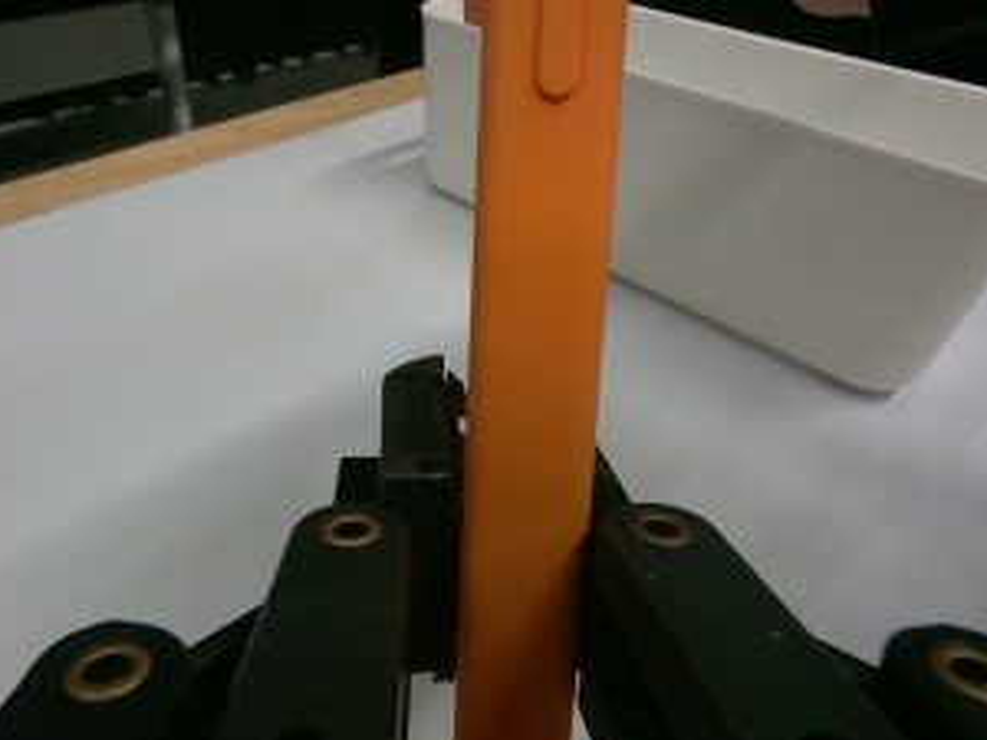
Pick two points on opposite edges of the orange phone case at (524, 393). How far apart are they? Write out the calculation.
True size ≈ 1.3 cm
Edge pixels: (471, 392), (596, 396)
Apparent size = √((596 − 471)² + (396 − 392)²) = 125 px
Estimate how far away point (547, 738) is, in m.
0.083
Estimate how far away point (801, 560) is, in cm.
22.7
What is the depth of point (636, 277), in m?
0.334
